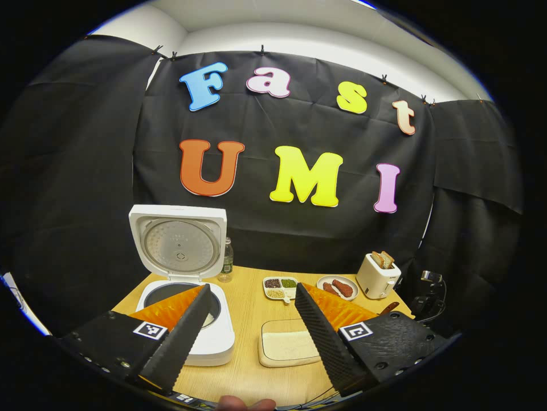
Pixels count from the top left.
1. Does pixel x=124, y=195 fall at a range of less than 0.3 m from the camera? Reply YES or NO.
NO
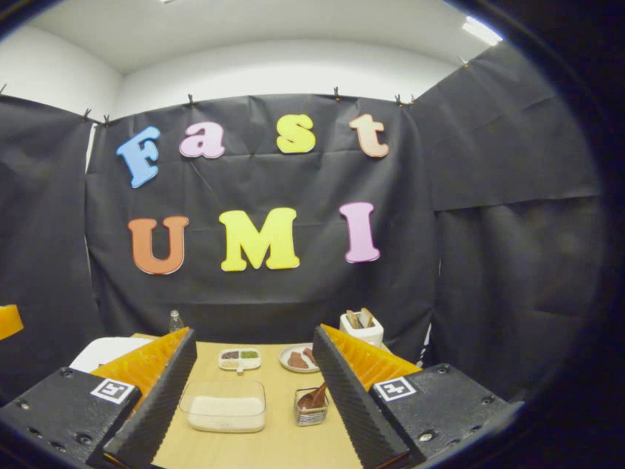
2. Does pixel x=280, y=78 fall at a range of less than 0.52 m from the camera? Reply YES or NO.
NO
